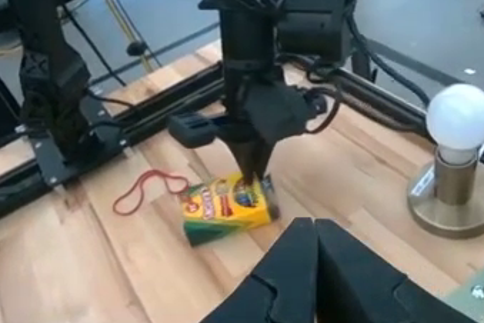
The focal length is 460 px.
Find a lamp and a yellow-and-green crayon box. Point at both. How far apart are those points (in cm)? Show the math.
Lamp: at (456, 192), depth ≈ 46.3 cm
Yellow-and-green crayon box: at (227, 206), depth ≈ 53.3 cm
Offset across the image ≈ 23.8 cm
Depth offset = 53.3 - 46.3 = 7.0 cm
Distance = sqrt(offset across the image^2 + depth offset^2) = sqrt(23.8^2 + 7.0^2) = 24.8 cm
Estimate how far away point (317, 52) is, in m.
0.453
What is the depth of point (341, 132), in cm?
62.8
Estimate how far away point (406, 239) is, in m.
0.479
